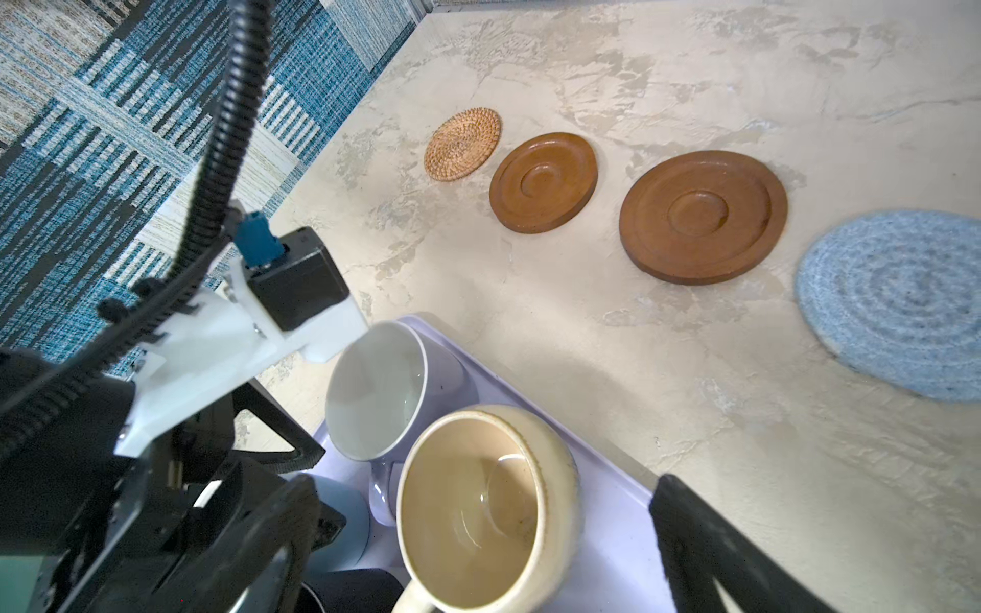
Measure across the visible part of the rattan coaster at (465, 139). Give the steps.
True size ≈ 10.8 cm
Opposite edges: (430, 175), (495, 111)
Apparent size = √((495 - 430)² + (175 - 111)²) = 91 px
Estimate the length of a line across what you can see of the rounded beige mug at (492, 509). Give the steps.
True size ≈ 9.8 cm
Opposite edges: (396, 509), (580, 509)
Apparent size = 580 - 396 = 184 px
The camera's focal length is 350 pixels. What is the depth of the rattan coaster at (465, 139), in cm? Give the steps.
Distance = focal length × true size / apparent size = 350 × 10.8 / 91 = 41.5 cm
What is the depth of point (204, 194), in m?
0.112
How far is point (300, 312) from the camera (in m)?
0.140
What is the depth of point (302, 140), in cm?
63.8
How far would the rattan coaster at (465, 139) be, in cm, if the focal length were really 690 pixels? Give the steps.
Distance = focal length × true size / apparent size = 690 × 10.8 / 91 = 81.9 cm
